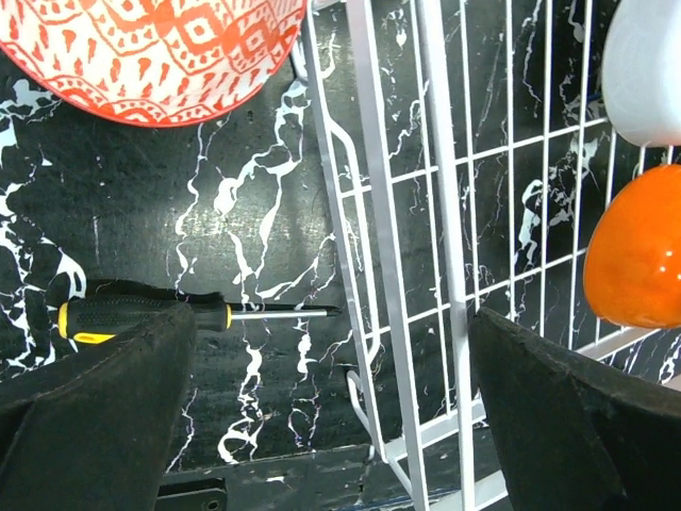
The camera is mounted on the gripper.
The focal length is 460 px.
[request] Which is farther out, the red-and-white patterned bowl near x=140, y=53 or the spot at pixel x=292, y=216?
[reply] It would be the spot at pixel x=292, y=216.
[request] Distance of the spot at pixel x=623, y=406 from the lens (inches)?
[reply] Maybe 2.8 in.
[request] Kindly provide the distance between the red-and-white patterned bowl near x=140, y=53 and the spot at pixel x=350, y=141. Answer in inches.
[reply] Roughly 4.6 in in a straight line.
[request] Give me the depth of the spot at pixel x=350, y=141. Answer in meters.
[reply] It's about 0.266 m away.
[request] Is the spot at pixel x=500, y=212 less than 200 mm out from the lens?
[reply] no
